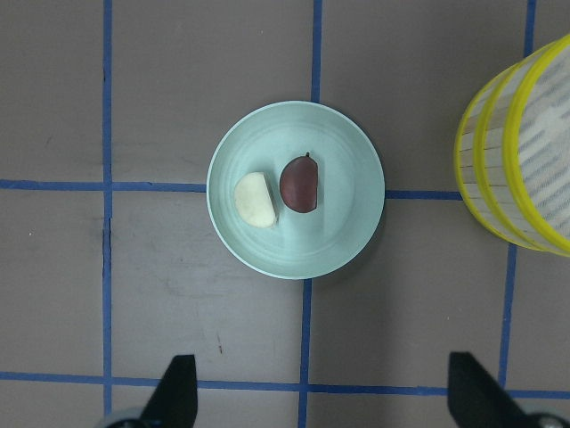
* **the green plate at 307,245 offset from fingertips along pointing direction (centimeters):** 32.9
